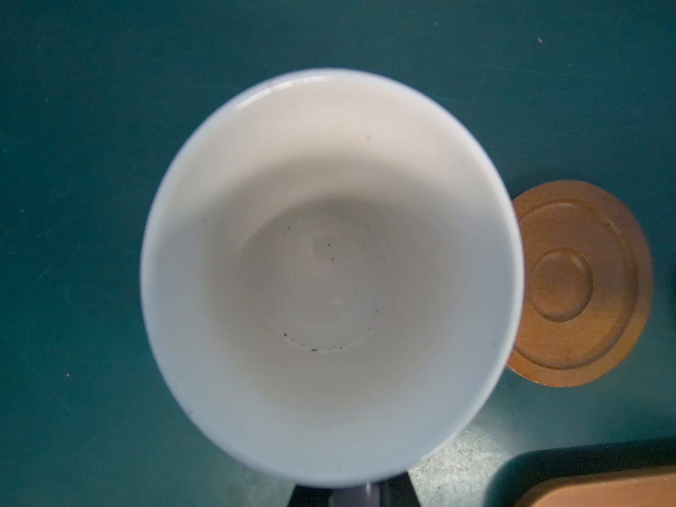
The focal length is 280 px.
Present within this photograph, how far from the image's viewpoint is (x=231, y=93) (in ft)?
0.515

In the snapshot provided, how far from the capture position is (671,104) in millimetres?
173

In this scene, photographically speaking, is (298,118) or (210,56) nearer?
(298,118)

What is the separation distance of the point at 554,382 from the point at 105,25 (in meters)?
0.293

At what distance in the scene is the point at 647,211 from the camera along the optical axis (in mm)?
169

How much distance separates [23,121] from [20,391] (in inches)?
4.88

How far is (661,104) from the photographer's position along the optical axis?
6.81 inches

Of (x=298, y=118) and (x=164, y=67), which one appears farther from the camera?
(x=164, y=67)

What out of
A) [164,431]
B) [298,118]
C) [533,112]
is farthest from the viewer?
[533,112]

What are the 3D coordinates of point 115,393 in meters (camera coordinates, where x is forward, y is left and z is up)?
(0.146, 0.114, -0.067)

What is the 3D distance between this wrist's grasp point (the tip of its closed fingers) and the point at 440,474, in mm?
105

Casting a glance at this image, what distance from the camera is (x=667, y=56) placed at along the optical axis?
17.4cm

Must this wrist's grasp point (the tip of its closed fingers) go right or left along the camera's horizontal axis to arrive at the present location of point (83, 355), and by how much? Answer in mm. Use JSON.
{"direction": "left", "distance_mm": 131}

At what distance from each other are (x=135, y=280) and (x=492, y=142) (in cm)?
20.5

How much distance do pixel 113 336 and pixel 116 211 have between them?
0.059 metres

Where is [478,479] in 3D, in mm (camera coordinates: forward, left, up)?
(155, -83, -125)

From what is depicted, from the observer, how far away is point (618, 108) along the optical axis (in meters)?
0.171

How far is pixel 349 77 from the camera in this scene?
6.3cm

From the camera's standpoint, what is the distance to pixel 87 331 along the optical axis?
147 millimetres

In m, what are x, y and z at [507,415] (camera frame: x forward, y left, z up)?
(0.158, -0.101, -0.090)

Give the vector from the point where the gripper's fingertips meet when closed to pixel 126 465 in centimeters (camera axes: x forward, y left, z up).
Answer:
(5.5, 11.3, -4.5)

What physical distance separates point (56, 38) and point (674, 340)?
1.246 feet

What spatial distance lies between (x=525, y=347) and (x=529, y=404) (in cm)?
3.6

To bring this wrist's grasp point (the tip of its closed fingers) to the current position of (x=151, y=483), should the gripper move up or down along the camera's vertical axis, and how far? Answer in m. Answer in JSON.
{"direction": "down", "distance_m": 0.055}

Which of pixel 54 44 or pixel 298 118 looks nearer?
pixel 298 118

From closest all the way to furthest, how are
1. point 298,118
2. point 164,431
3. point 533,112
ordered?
1. point 298,118
2. point 164,431
3. point 533,112

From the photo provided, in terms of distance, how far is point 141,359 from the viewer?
0.147 m
